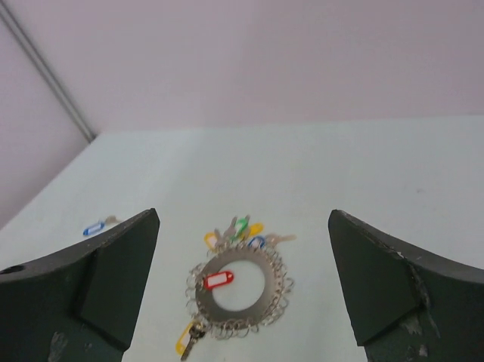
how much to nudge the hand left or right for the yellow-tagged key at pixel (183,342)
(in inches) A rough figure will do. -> 3 left
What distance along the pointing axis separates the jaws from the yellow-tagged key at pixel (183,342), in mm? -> 6
